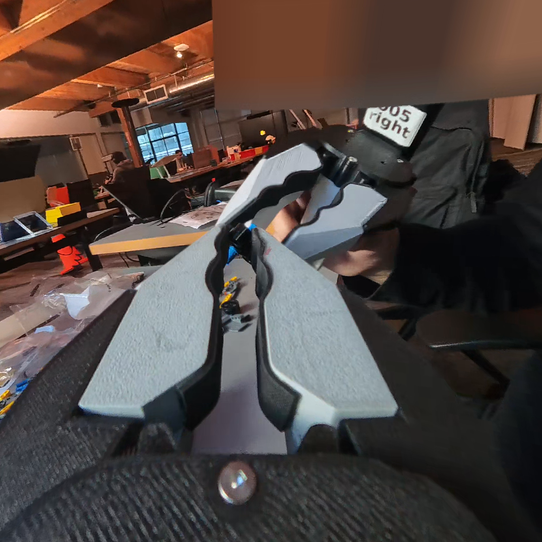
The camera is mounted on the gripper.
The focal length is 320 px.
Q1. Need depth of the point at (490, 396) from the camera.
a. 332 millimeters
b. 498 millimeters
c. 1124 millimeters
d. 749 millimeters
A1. c

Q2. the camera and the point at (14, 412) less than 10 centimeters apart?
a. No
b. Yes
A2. b

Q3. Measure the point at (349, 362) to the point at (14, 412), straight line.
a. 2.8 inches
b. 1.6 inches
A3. a

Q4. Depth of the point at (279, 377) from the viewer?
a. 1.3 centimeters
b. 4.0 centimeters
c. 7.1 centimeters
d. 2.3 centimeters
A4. c

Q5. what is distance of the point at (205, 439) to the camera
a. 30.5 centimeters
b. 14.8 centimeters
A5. a

